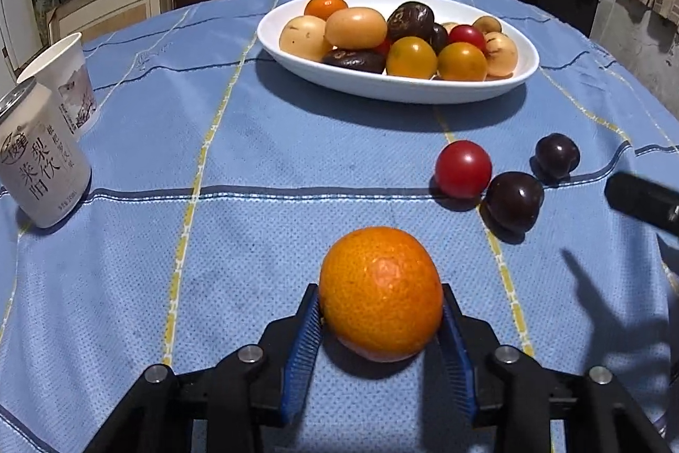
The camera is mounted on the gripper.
Suppose a radar at the camera lens pinged once. Would the echo off the orange at pixel 380,293 arrive after the echo off the red fruit at pixel 462,167?
Answer:
no
Picture a shutter sliding up over the image from the bottom. Which gets covered first: the red fruit at pixel 462,167 or the orange at pixel 380,293?
Answer:
the orange
